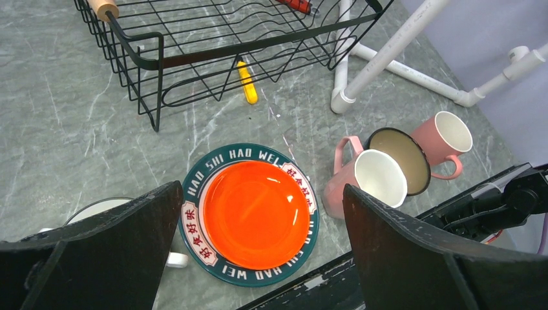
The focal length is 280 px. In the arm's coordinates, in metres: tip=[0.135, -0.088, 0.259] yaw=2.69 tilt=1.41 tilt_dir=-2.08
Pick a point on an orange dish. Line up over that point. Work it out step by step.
Orange dish: pixel (256, 206)
Going straight down, the gripper lands at: (203, 257)
Gap right in the picture ≈ 0.066 m
Gap up in the picture ≈ 0.075 m
Picture right, in the arm's axes = (cos(yaw), sin(yaw)) = (cos(2.69), sin(2.69)) = (-0.900, 0.436)
Picture up, in the arm's axes = (-sin(yaw), cos(yaw)) = (-0.436, -0.900)
Move = gap right × picture right + gap up × picture up = 0.066 × (-0.900, 0.436) + 0.075 × (-0.436, -0.900) = (-0.092, -0.039) m
Target = tip + move = (0.135, -0.088) + (-0.092, -0.039) = (0.043, -0.127) m
Distance to move = √((-0.092)² + (-0.039)²) = 0.100 m
Lined up to begin with (within 0.02 m)? 0.100 ≥ 0.02, so no
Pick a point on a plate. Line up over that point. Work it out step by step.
Plate: pixel (231, 154)
Going straight down, the gripper lands at: (203, 257)
Gap right in the picture ≈ 0.021 m
Gap up in the picture ≈ 0.147 m
Picture right, in the arm's axes = (cos(yaw), sin(yaw)) = (cos(2.69), sin(2.69)) = (-0.900, 0.436)
Picture up, in the arm's axes = (-sin(yaw), cos(yaw)) = (-0.436, -0.900)
Move = gap right × picture right + gap up × picture up = 0.021 × (-0.900, 0.436) + 0.147 × (-0.436, -0.900) = (-0.083, -0.123) m
Target = tip + move = (0.135, -0.088) + (-0.083, -0.123) = (0.052, -0.211) m
Distance to move = √((-0.083)² + (-0.123)²) = 0.148 m
Lined up to begin with (within 0.02 m)? 0.148 ≥ 0.02, so no
